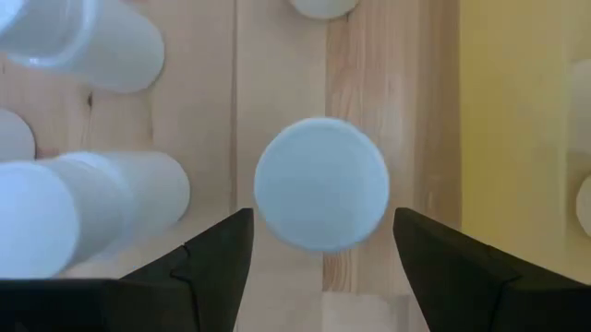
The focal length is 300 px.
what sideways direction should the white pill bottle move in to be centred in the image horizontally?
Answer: Right
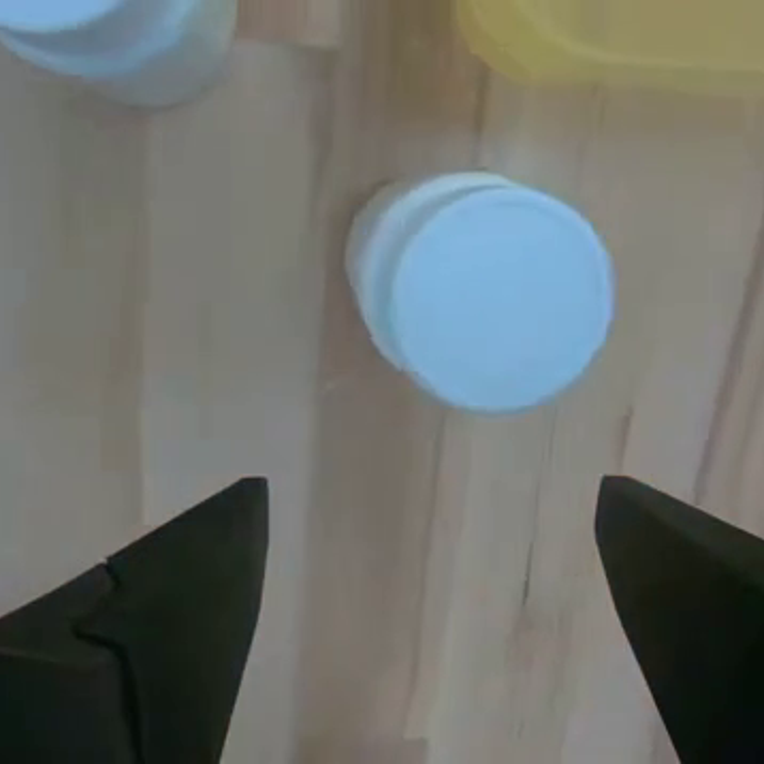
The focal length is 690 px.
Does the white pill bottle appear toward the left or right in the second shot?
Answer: Left
